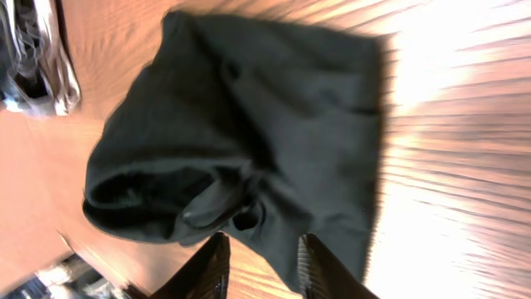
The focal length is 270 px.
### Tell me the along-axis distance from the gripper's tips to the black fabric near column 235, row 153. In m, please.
0.079 metres

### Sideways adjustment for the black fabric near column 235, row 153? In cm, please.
Left by 1.8 centimetres

